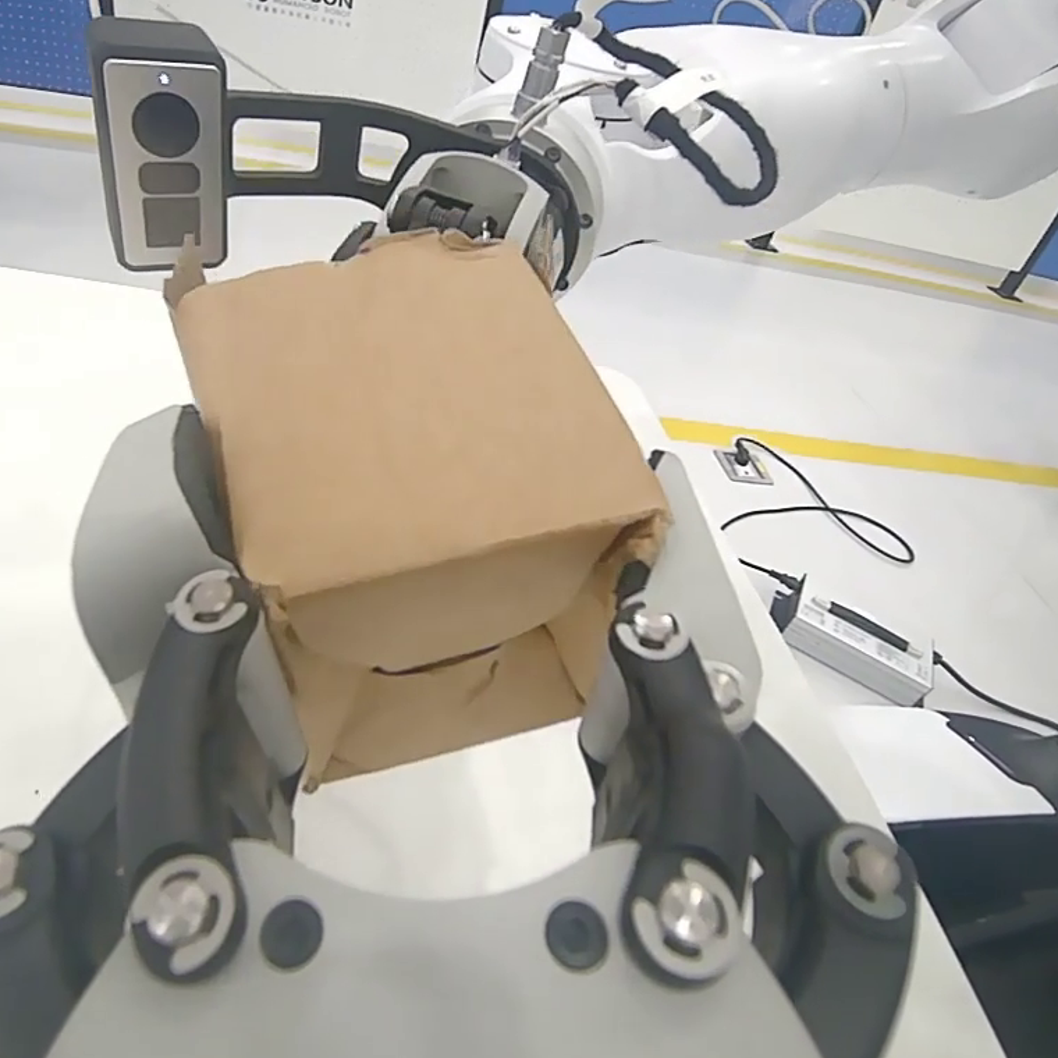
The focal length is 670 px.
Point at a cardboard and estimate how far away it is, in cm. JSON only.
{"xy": [444, 497], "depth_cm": 9.9}
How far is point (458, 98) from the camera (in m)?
2.665
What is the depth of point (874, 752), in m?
0.642
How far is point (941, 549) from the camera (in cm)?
154.2
